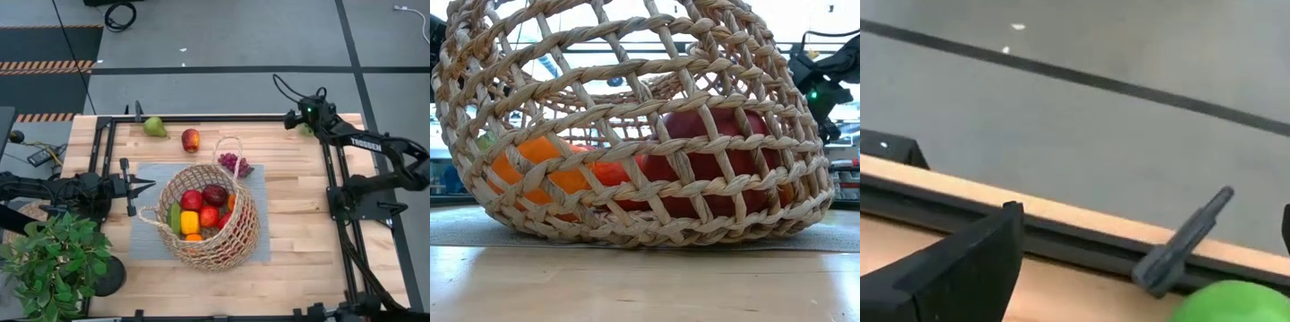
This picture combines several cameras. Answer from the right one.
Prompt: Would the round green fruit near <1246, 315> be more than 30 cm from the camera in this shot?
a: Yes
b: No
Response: b

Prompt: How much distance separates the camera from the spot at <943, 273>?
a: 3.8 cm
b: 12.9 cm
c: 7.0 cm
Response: c

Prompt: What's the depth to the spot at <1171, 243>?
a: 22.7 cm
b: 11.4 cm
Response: a

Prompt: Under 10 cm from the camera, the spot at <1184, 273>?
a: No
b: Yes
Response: a

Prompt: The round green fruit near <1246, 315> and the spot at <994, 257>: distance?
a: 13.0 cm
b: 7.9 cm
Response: a

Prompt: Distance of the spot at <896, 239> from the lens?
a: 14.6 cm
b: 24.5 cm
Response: b

